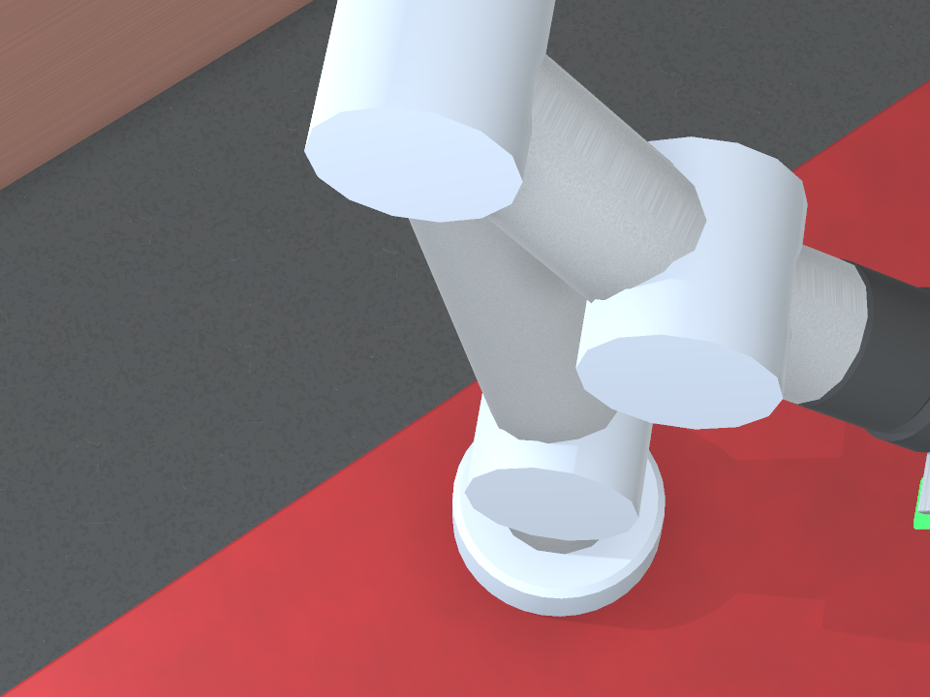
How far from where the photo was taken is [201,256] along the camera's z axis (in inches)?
104.14

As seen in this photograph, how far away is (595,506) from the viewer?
136.3cm

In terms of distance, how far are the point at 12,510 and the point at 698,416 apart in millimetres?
1449

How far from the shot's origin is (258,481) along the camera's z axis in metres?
2.540

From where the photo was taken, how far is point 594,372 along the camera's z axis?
45.60 inches

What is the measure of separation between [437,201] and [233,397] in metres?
1.486

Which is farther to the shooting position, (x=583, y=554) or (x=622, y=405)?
(x=583, y=554)

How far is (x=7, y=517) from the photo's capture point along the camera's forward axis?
2.523 metres

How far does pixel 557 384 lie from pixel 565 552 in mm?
197

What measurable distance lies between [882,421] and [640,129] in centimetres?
151.7

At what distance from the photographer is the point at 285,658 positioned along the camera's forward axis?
147.5 cm

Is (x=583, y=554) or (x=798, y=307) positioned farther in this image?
(x=583, y=554)

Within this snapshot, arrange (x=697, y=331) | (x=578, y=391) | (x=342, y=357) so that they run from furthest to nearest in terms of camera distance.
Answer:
(x=342, y=357) → (x=578, y=391) → (x=697, y=331)

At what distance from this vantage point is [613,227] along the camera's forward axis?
44.01 inches

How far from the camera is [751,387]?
114.7 centimetres

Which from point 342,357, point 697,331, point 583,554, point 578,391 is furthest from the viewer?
point 342,357

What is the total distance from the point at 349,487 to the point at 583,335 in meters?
0.388

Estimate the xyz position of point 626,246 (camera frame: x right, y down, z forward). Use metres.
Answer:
(0.067, -0.042, 1.123)

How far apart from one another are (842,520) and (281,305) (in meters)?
1.183

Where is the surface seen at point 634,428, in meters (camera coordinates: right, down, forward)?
(0.085, 0.040, 1.362)

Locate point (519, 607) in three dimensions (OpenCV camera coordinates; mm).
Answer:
(30, 141, 1481)

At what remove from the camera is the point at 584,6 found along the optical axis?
9.100ft

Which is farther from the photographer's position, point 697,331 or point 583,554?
point 583,554
